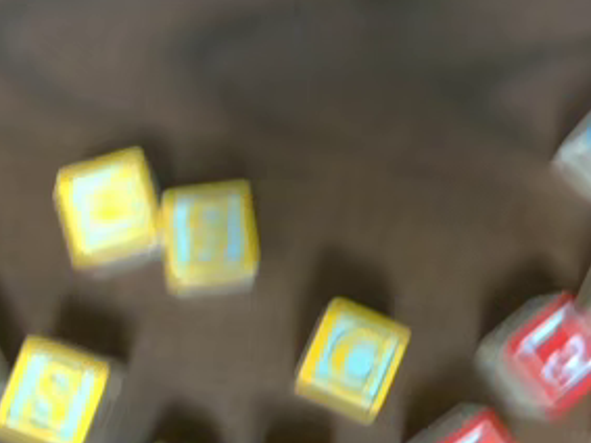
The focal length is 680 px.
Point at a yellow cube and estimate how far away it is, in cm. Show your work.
Pixel: (358, 345)
Endpoints: (331, 406), (372, 313)
Apparent size = sqrt((372 - 331)^2 + (406 - 313)^2) = 102 px
True size: about 3.4 cm
Distance = focal length * true size / apparent size = 680 * 3.4 / 102 = 22.7 cm
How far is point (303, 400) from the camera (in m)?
0.25
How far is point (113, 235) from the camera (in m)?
0.23
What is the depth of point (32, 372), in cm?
22.1
